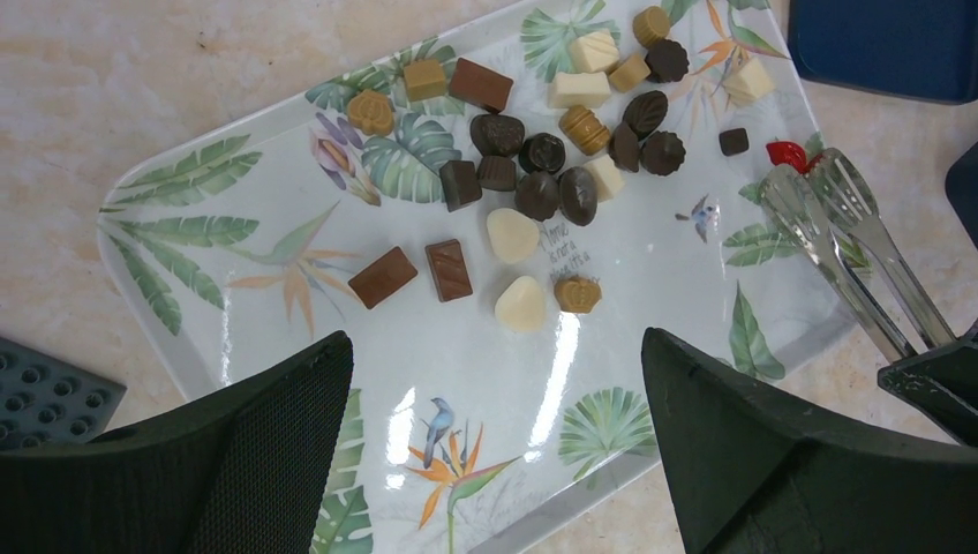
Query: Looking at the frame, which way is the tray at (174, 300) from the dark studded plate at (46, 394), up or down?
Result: Up.
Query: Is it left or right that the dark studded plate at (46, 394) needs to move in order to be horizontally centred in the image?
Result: Right.
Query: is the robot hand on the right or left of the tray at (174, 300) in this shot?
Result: Right.
